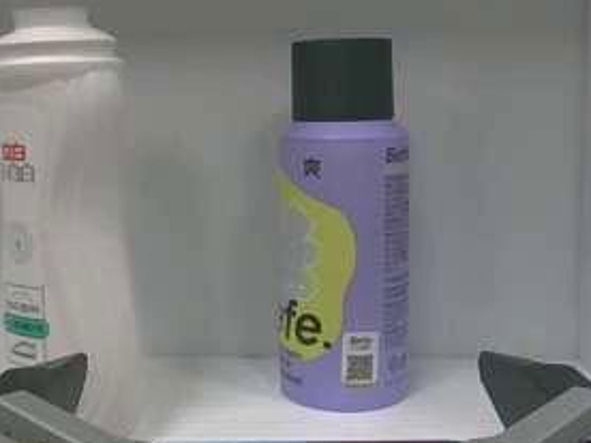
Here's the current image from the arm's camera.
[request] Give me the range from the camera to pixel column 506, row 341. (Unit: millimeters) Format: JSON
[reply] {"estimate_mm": 330}
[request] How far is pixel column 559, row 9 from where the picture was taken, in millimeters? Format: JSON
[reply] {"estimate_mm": 312}
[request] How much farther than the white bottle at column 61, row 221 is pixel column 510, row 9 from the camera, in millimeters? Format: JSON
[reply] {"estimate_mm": 64}
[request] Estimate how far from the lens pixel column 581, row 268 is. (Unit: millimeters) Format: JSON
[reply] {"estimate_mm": 320}
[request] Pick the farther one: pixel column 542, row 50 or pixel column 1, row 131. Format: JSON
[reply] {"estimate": "pixel column 542, row 50"}
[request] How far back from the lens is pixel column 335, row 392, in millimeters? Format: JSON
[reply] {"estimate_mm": 276}
